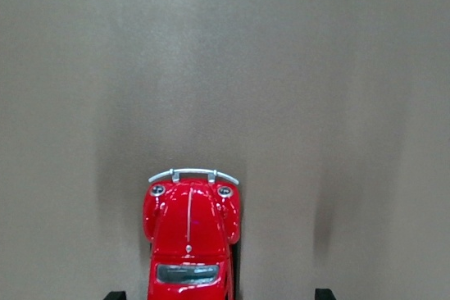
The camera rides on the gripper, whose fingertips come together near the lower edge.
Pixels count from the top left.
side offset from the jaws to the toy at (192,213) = Left: 11 millimetres
